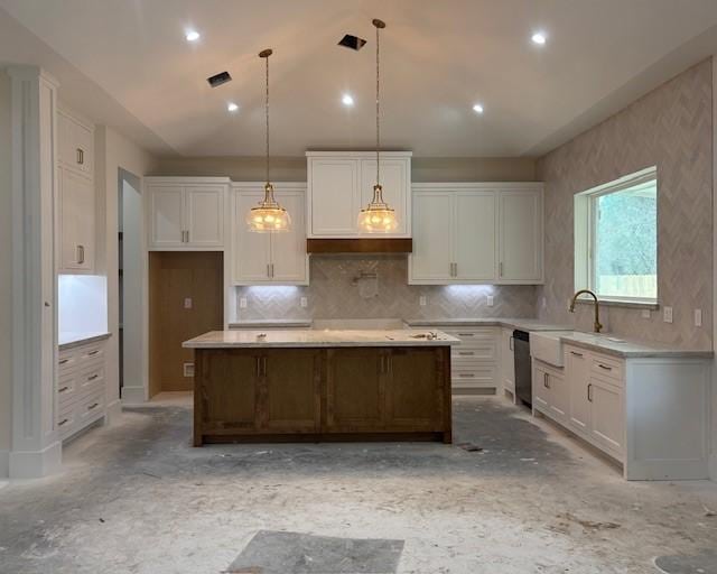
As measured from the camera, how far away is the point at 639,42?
12.9 ft

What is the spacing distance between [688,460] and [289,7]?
4373 millimetres

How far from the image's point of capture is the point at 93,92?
4629mm

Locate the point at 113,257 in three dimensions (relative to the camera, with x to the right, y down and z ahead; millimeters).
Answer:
(-2435, -295, 5859)

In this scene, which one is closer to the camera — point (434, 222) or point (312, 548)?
point (312, 548)

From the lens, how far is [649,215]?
4.98 meters

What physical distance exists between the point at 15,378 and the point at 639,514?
13.5 feet

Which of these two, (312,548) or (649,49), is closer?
(312,548)

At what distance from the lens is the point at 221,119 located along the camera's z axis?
644cm

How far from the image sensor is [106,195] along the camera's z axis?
566cm

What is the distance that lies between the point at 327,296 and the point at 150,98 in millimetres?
3179

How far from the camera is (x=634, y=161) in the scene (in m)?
4.89

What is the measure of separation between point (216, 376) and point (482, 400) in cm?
324

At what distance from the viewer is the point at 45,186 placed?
412 cm

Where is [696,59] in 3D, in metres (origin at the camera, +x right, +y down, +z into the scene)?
(2.28, -1.53, 3.98)

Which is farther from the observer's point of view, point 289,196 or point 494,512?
point 289,196

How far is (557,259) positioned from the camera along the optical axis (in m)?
6.70

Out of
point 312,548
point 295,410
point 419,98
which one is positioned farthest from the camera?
point 419,98

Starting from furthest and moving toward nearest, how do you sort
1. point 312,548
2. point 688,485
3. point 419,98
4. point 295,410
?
point 419,98 → point 295,410 → point 688,485 → point 312,548

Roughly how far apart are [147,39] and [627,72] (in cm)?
346

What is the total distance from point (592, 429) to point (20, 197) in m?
4.48

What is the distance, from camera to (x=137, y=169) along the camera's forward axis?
21.4 ft

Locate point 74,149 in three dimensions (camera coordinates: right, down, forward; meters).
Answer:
(-2.47, -1.19, 5.13)
